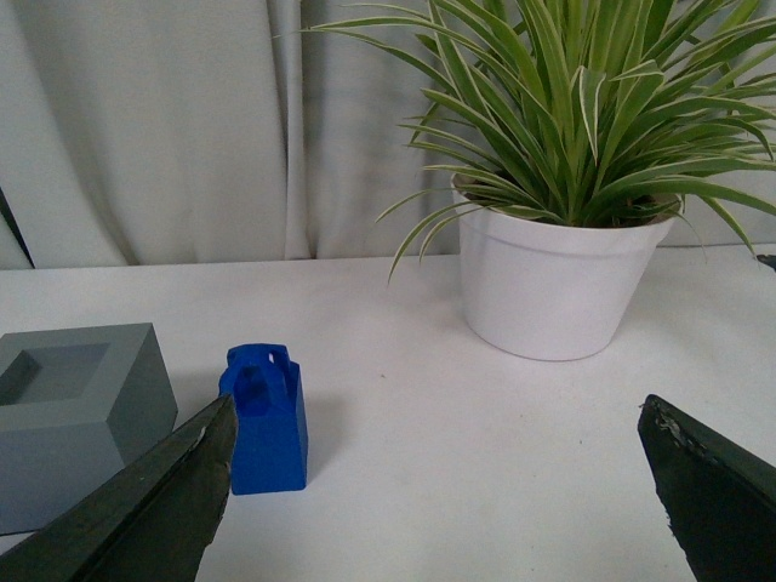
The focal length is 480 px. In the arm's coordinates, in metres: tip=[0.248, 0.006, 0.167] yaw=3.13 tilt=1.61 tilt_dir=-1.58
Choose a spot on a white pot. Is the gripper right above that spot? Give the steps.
White pot: at (552, 292)
Where the gripper would land: below the image
Error right in the image: about 0.116 m
Error up in the image: about 0.255 m
Image right, in the arm's axes = (cos(yaw), sin(yaw)) = (cos(3.13), sin(3.13)) = (-1.000, 0.012)
Image up, in the arm's axes = (-sin(yaw), cos(yaw)) = (-0.012, -1.000)
Move = error right * image right + error up * image up = 0.116 * (-1.000, 0.012) + 0.255 * (-0.012, -1.000) = (-0.119, -0.254) m
Goal = tip + move = (0.248, 0.006) + (-0.119, -0.254) = (0.129, -0.248) m
Distance to move = sqrt((-0.119)^2 + (-0.254)^2) = 0.280 m
Lined up (within 0.02 m)? 0.280 >= 0.02, so no
